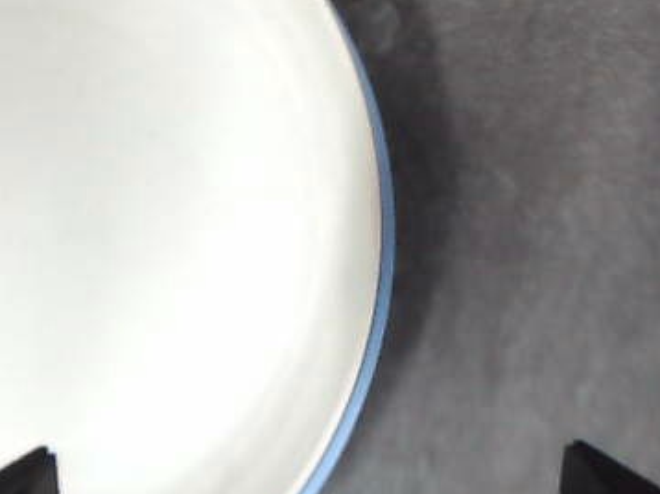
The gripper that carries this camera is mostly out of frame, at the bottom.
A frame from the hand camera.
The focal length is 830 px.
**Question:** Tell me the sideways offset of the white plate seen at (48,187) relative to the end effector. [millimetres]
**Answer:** Left by 72 mm.

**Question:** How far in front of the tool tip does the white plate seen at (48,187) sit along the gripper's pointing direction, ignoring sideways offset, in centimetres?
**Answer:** ~11.9 cm.

